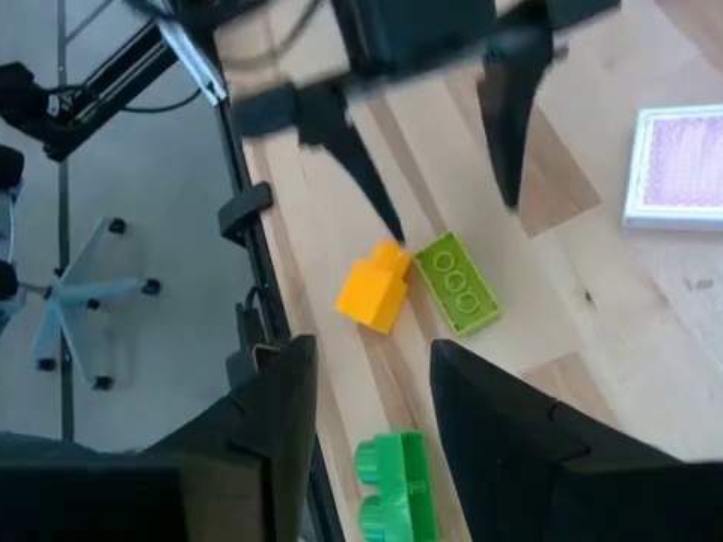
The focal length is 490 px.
I'm trying to figure out if pixel (30, 288) or pixel (35, 517) is closer to the camera. Which?
pixel (35, 517)
I want to know how far pixel (502, 151) is from the camera. [centimeters] Just the number.
25.0
Nearer to camera: pixel (705, 344), or pixel (518, 298)?
pixel (705, 344)
What is the Euclidean distance between pixel (705, 344) and pixel (30, 288) (centimeters)? Just the number.
196.3
Report the depth value at pixel (684, 188). [centimeters] Just the number.
26.9
